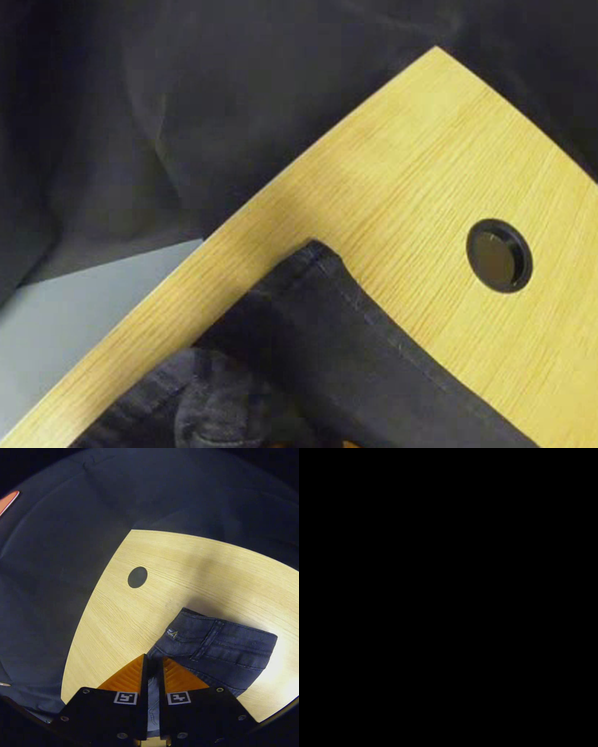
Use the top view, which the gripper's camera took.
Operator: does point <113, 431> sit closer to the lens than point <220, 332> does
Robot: yes
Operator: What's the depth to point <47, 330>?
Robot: 83.6cm
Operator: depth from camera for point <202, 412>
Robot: 17.4cm
